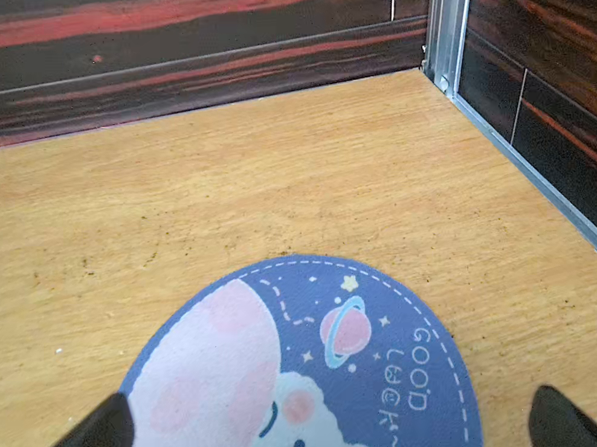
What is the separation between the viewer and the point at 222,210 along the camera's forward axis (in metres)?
0.314

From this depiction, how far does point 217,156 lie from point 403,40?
0.867 feet

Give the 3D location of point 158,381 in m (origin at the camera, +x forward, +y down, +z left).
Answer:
(0.223, 0.075, 0.072)

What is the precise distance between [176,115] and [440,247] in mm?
298

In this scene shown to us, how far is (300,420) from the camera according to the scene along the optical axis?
202 mm

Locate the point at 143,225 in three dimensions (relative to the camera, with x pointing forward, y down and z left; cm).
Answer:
(31.1, 0.0, 11.5)

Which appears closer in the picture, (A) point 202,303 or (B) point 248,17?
(A) point 202,303

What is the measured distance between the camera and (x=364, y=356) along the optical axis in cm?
21.9

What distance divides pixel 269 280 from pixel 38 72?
329mm

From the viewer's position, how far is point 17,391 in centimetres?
23.0

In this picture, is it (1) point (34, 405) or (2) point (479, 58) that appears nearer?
(1) point (34, 405)

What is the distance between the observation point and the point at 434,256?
0.262m

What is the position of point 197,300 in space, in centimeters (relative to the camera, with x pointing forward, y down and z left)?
(25.5, 4.2, 6.0)

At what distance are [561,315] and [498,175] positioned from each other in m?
0.118

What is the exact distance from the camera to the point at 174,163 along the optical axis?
1.194ft

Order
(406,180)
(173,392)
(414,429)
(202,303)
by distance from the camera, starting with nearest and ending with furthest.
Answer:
(414,429)
(173,392)
(202,303)
(406,180)

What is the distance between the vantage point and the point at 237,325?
24.1cm

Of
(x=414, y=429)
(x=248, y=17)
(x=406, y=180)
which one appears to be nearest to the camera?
(x=414, y=429)

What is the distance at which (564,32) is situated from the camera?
319mm

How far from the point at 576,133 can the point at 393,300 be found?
0.240 metres

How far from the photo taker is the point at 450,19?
1.454 feet

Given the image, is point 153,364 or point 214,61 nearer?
point 153,364

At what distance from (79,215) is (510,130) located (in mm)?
422
